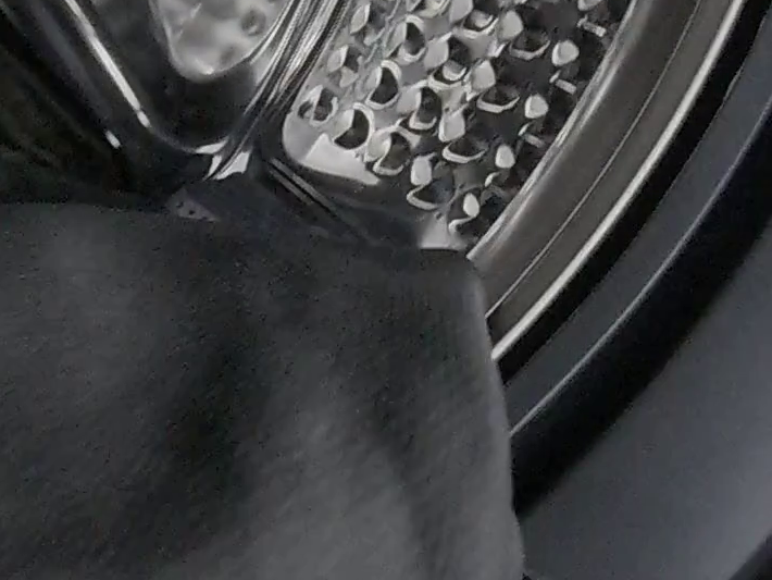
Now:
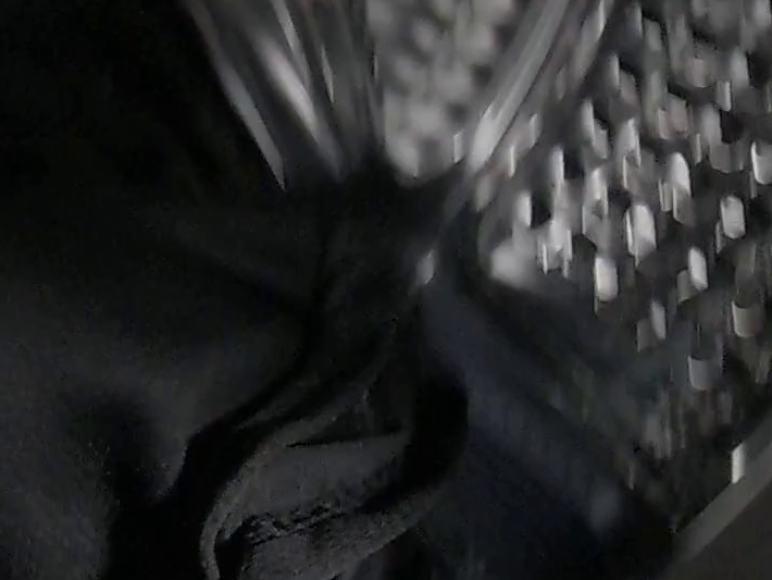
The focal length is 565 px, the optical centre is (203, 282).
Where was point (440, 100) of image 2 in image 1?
[224, 18]
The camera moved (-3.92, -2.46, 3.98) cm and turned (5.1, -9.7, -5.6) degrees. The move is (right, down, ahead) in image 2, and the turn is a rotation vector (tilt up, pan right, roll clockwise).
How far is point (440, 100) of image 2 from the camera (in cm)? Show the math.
In image 1: (224, 18)
Lens distortion: too large to triangulate
Depth by eye ≈ 24.2 cm
